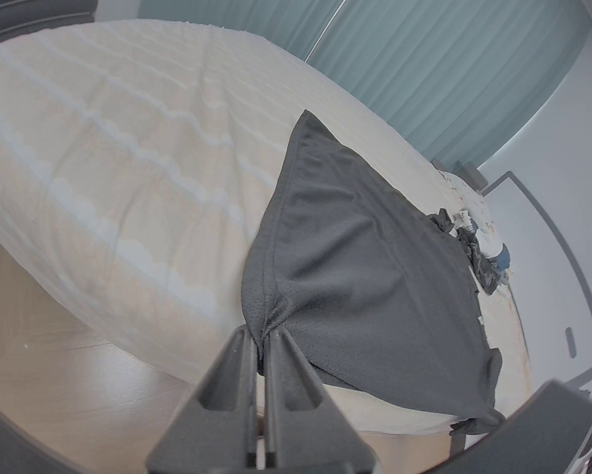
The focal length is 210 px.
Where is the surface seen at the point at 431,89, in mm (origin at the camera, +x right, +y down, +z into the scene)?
(1066, -1059, 1254)

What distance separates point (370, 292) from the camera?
0.211 meters

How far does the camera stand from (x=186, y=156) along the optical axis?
0.570 feet

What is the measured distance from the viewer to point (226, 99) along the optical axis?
0.271 metres

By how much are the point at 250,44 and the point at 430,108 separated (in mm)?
1445

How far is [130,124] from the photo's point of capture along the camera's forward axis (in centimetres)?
15.2

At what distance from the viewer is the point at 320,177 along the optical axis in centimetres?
27.0

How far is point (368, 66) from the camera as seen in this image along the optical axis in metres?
1.234

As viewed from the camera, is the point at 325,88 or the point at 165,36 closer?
the point at 165,36

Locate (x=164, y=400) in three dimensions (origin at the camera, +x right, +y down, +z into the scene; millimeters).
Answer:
(-281, 388, 359)

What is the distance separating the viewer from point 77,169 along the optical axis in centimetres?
10.4

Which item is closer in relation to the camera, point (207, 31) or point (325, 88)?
point (207, 31)

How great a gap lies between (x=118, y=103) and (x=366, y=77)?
169.1cm

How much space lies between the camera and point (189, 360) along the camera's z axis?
0.482 ft

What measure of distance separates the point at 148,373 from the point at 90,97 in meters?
0.533

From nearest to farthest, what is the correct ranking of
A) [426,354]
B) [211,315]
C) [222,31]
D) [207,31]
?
[211,315] → [426,354] → [207,31] → [222,31]

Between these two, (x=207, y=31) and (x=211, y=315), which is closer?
(x=211, y=315)

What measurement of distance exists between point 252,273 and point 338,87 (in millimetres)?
1219

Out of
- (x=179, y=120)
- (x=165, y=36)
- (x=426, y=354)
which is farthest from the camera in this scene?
(x=165, y=36)

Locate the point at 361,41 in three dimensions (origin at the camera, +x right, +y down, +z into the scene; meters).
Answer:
(0.523, -1.333, 1.112)

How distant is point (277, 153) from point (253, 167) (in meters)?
0.059

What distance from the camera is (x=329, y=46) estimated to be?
3.846ft

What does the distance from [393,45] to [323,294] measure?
1780mm
